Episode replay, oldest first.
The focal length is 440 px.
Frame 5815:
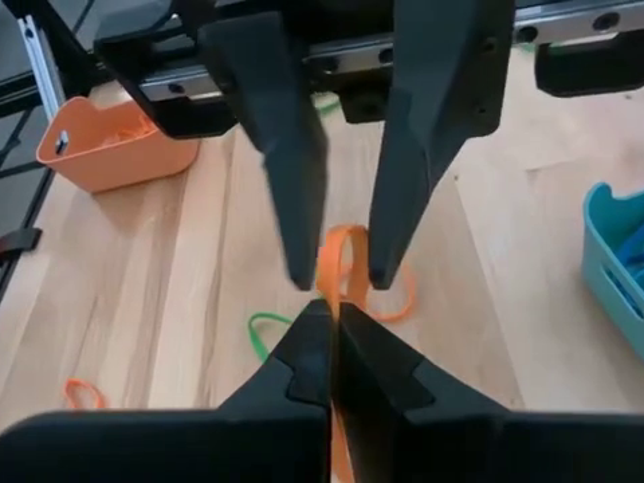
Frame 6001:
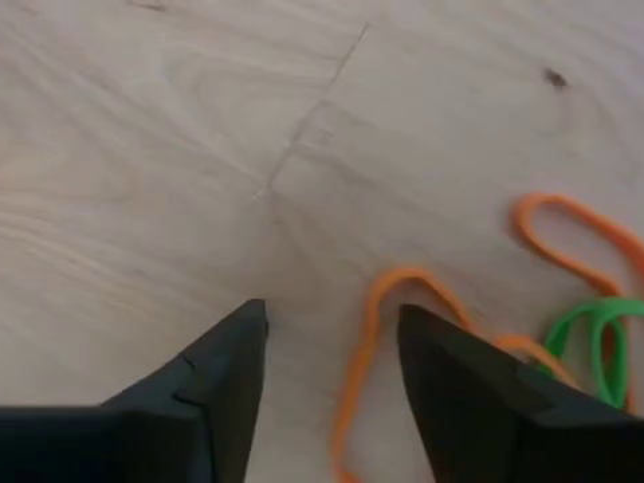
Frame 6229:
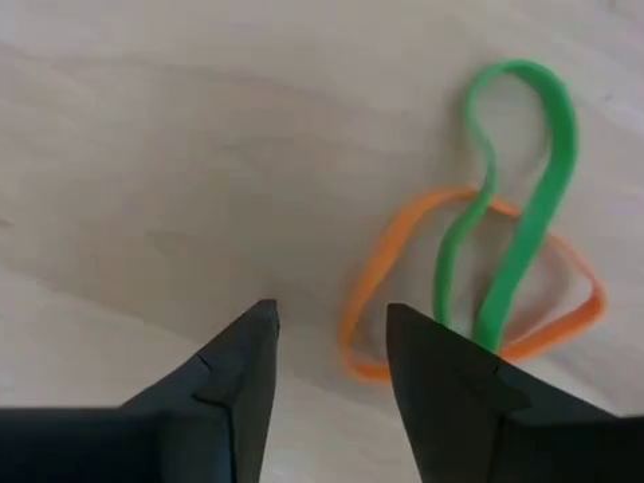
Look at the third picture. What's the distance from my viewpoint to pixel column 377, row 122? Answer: The camera is 0.098 m from pixel column 377, row 122.
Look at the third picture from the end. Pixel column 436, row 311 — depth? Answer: Roughly 0.276 m.
